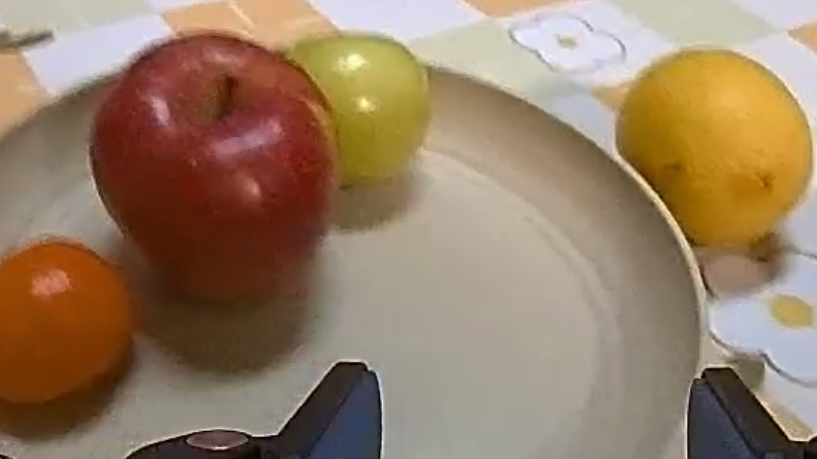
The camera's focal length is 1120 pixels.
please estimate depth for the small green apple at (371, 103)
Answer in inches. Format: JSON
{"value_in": 12.0}

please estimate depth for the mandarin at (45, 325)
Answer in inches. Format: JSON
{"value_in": 8.9}

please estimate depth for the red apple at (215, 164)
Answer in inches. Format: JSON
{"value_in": 9.7}

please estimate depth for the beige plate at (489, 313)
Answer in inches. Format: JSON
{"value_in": 11.4}

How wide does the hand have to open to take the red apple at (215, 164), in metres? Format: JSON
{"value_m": 0.058}

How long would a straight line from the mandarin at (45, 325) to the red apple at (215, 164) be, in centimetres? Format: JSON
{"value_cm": 5.4}

